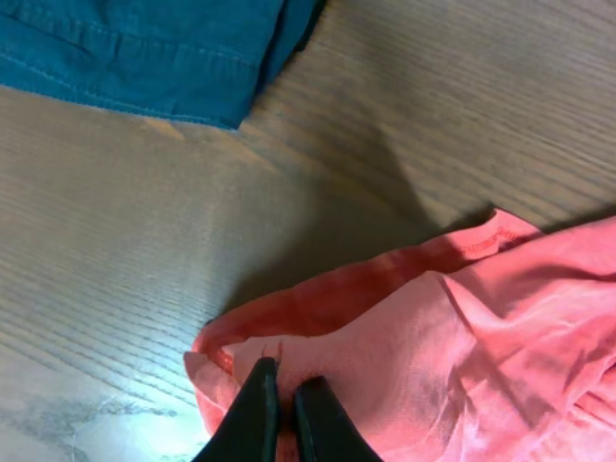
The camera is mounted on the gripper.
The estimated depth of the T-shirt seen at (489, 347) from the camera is two hundred seventy-five millimetres.
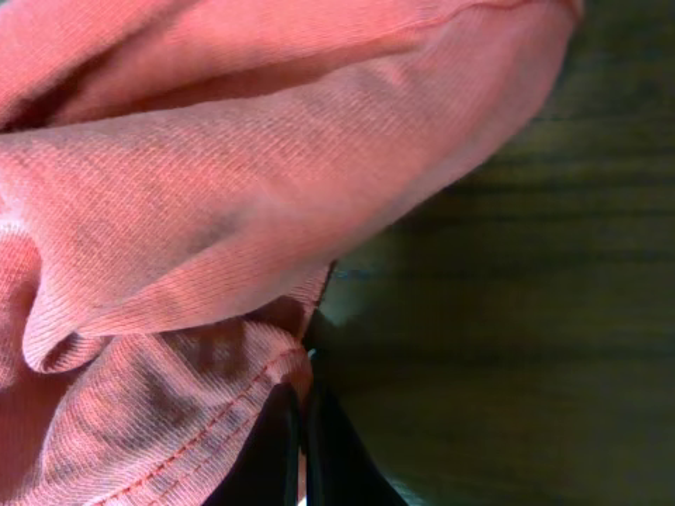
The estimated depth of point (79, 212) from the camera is sixty-two millimetres.
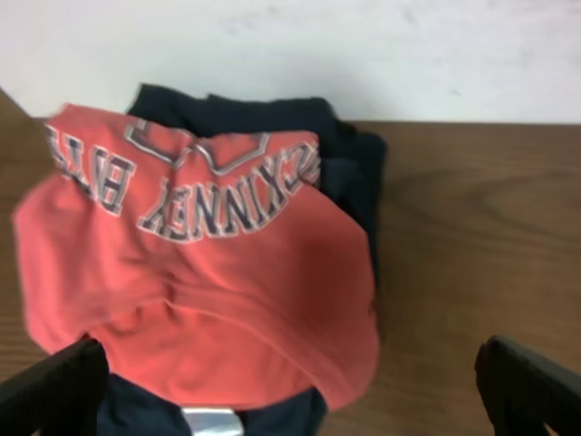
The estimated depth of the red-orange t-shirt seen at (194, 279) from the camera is two hundred eighty-five millimetres.
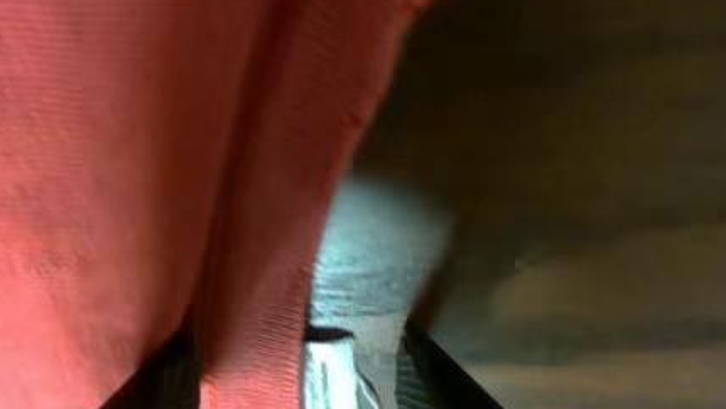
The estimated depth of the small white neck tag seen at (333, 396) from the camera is one hundred seven millimetres.
